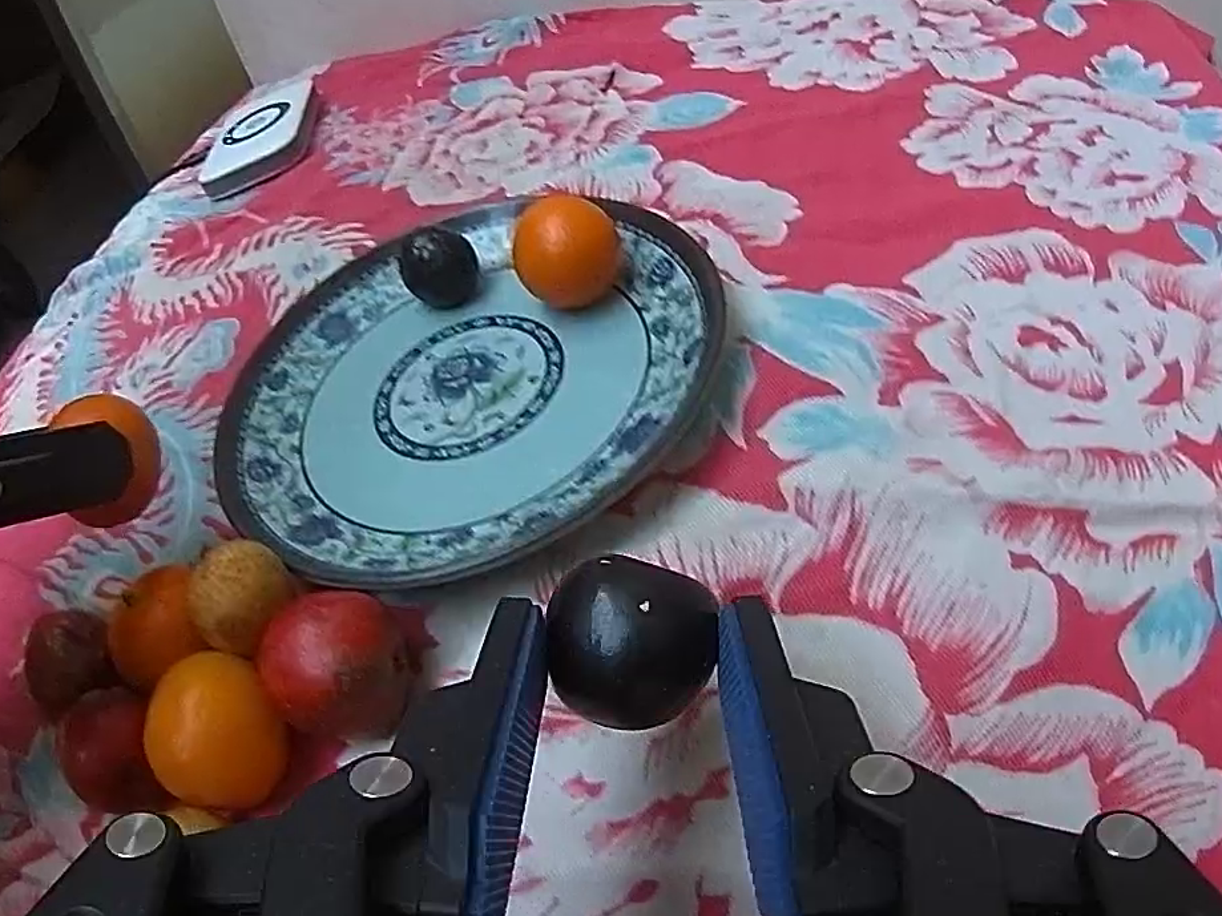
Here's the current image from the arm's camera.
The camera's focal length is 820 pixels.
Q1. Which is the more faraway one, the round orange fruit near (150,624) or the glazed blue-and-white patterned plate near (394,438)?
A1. the glazed blue-and-white patterned plate

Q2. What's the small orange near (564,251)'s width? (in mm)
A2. 31 millimeters

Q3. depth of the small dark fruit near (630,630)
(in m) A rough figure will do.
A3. 0.12 meters

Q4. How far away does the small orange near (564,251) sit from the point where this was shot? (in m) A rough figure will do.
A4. 0.22 meters

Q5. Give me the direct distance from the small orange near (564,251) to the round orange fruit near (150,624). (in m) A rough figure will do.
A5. 0.14 meters

